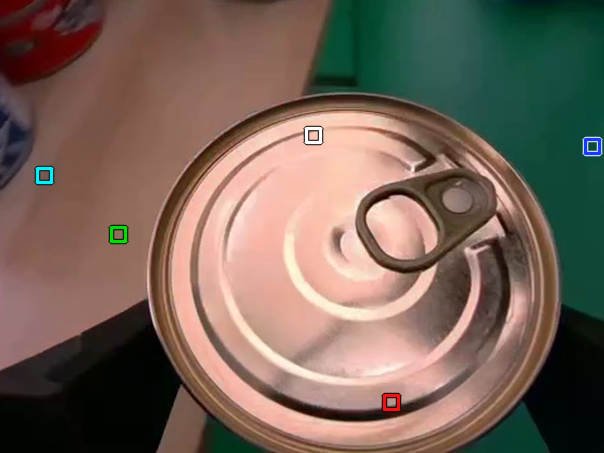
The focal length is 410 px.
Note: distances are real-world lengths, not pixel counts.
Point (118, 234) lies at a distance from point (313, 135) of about one hundred four millimetres.
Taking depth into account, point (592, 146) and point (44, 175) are three hundred eighty-five millimetres apart.
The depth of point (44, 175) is one hundred eighty-four millimetres.
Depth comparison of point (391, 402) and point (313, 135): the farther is point (313, 135).
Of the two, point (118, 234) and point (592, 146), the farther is point (592, 146).
